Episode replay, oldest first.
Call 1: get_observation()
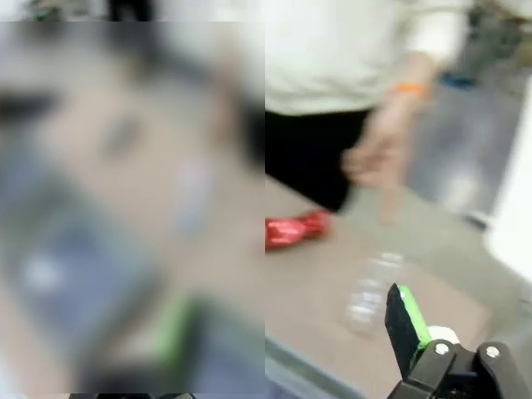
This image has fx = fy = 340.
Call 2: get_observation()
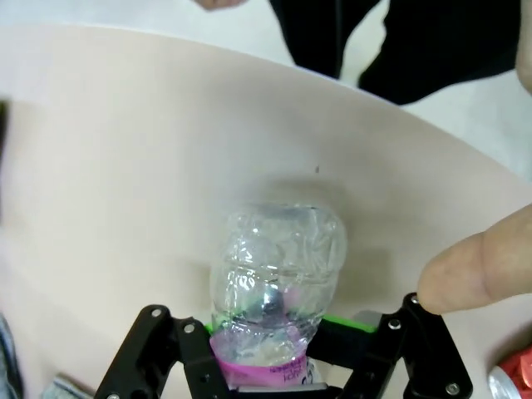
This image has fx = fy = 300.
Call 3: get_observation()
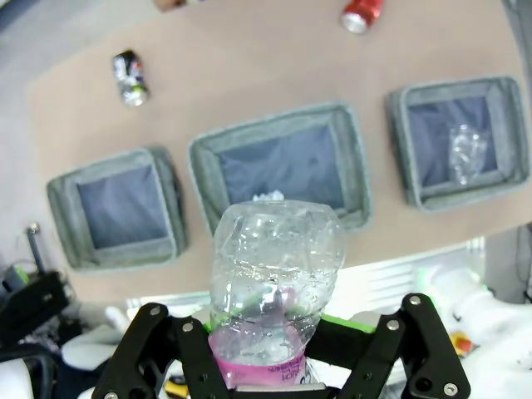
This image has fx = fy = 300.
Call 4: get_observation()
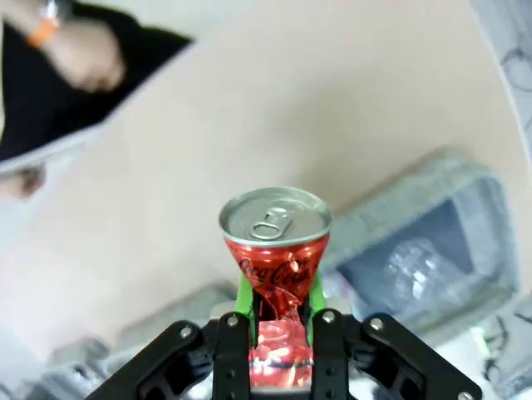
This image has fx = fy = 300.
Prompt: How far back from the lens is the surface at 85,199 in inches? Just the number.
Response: 15.8

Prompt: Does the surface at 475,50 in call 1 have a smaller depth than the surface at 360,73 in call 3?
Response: No.

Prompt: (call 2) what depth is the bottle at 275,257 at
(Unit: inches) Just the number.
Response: 4.2

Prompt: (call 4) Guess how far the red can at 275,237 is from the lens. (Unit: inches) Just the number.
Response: 4.6

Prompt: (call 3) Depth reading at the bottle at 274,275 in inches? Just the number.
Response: 3.9

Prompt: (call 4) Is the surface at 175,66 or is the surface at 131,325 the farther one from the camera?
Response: surface at 131,325

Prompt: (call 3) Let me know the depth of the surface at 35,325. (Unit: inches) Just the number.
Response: 50.6

